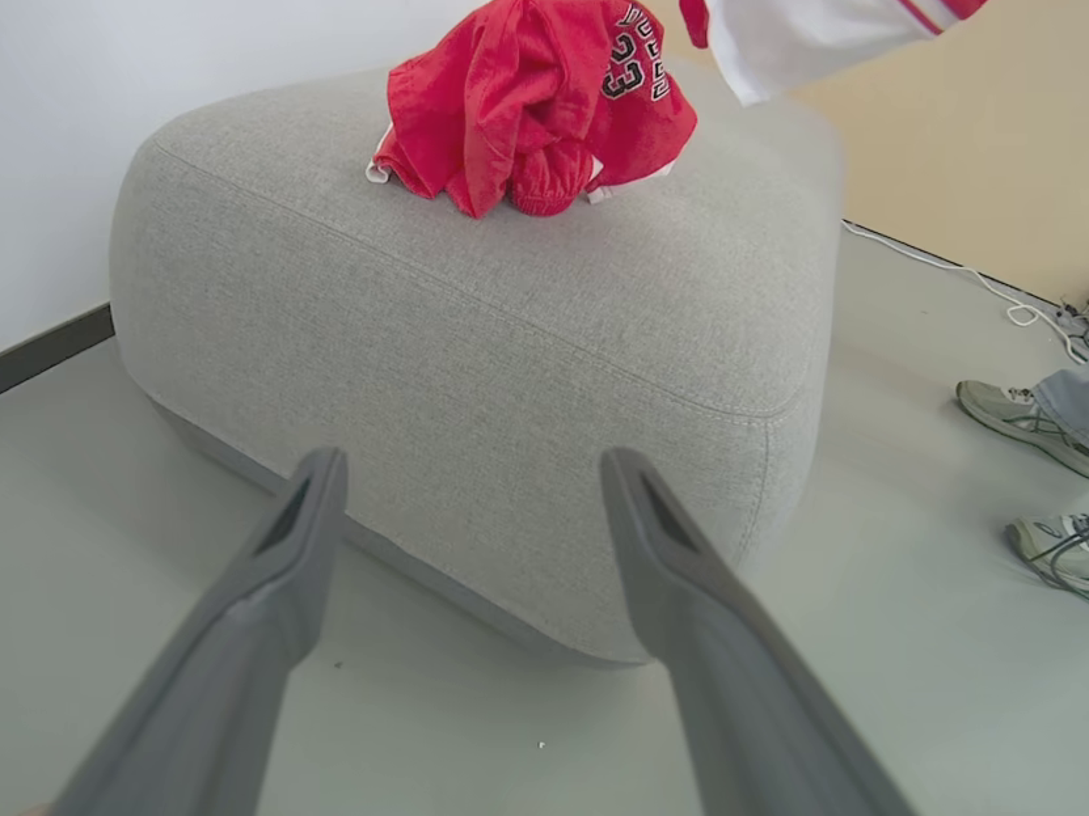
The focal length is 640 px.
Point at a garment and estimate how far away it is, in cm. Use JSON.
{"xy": [543, 114], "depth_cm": 37.9}
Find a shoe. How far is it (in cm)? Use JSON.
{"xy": [1003, 409], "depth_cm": 108.6}
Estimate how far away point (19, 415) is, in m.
0.650
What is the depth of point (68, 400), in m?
0.680
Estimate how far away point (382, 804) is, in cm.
45.9
